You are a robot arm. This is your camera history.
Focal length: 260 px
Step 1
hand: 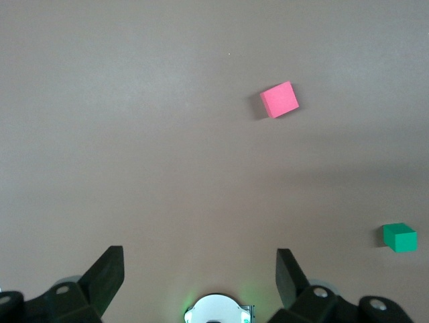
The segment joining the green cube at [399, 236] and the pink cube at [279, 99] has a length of 44.0 cm.
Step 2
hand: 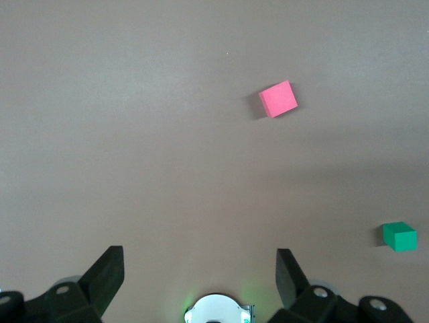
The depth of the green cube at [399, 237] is 61.7 cm.
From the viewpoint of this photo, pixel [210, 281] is 72.9 cm away.
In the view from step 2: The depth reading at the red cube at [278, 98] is 55.2 cm.
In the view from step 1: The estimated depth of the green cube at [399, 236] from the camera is 61.8 cm.
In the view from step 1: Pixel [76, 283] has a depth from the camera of 11.1 cm.
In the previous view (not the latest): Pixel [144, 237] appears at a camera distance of 71.0 cm.
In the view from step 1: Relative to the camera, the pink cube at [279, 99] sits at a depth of 55.4 cm.
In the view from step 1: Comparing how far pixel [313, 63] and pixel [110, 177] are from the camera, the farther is pixel [110, 177].
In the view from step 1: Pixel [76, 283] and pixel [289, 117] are 58.1 cm apart.
